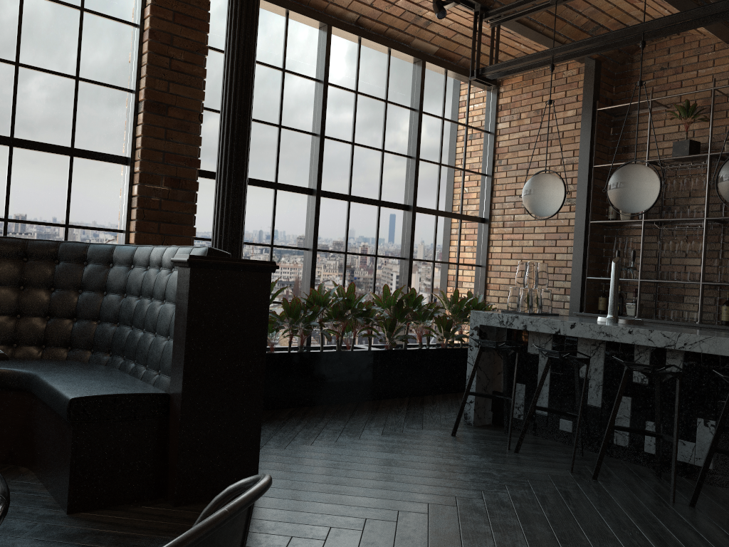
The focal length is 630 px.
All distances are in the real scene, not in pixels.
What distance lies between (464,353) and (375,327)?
3.11 feet

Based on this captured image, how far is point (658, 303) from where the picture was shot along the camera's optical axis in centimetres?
621

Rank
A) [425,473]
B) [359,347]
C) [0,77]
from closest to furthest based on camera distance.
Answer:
[425,473] → [0,77] → [359,347]

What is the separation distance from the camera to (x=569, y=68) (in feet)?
22.0

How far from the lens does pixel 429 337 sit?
6.94 metres

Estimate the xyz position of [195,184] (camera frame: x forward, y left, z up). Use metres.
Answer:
(4.96, 1.33, 0.70)

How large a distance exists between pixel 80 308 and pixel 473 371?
2.71m

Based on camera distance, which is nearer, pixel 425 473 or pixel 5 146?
pixel 425 473

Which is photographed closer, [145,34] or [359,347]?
[145,34]

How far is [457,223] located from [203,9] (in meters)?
3.54

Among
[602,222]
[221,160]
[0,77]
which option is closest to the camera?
[221,160]

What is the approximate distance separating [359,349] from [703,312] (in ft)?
10.1

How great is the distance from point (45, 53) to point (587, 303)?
5349 millimetres

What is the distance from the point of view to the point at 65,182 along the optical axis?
4.56 metres

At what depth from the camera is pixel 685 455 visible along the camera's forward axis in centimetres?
388

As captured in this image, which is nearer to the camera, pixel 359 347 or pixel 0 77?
pixel 0 77

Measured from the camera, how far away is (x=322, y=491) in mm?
3225

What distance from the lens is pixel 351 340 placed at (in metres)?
6.26

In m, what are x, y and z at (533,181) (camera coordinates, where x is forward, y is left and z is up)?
(4.87, -1.30, 0.71)

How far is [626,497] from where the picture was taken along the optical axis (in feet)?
11.3

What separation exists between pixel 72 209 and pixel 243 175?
151cm

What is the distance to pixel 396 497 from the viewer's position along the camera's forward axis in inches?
126

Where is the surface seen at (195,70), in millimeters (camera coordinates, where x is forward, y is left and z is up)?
(4929, 1320, 1587)
